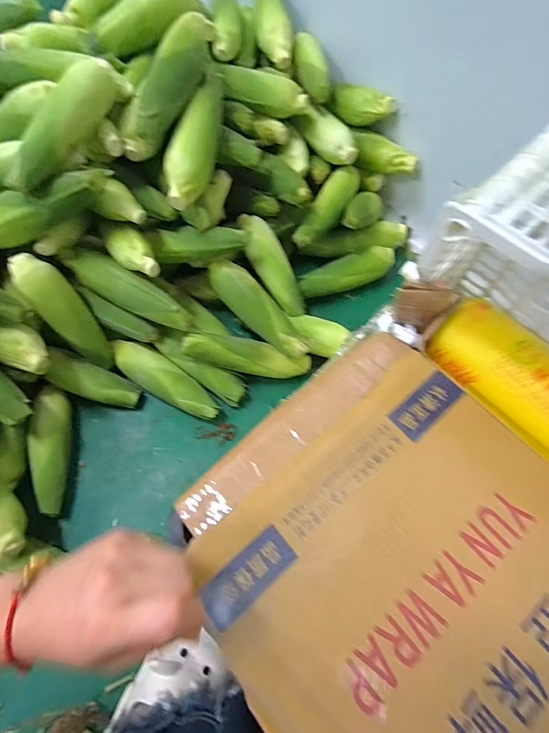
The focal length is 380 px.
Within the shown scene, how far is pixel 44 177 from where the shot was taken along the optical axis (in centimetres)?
51.7

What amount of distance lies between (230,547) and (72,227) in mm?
549

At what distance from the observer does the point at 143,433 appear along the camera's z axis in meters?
0.672

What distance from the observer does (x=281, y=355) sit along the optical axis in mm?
647

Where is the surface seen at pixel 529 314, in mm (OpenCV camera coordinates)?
(308, -63, 453)

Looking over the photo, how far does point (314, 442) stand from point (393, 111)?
2.237 feet

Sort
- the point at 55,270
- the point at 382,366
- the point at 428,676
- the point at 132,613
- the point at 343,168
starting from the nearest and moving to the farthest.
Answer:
the point at 132,613, the point at 428,676, the point at 382,366, the point at 55,270, the point at 343,168

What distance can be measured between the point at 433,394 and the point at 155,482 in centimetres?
48.0

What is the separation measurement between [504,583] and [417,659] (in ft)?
0.316

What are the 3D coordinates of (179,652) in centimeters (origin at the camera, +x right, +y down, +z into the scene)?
(-11.8, 35.5, 46.7)

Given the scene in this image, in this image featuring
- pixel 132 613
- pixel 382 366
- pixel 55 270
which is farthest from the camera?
pixel 55 270

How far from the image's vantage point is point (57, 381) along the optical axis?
24.25 inches

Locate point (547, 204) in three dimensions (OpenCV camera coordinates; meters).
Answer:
(0.226, -0.134, 0.312)

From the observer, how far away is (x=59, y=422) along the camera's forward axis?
0.654m

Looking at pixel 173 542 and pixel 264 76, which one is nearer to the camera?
pixel 173 542

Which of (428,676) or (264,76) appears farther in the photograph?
(264,76)

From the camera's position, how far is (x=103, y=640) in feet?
0.667

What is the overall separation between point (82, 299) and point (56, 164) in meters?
0.198

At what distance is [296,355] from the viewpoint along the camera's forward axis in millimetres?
654

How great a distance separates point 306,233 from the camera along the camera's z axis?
0.714 meters

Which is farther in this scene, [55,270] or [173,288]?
[173,288]

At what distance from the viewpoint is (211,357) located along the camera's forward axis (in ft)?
2.067

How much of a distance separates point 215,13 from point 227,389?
67.1 cm
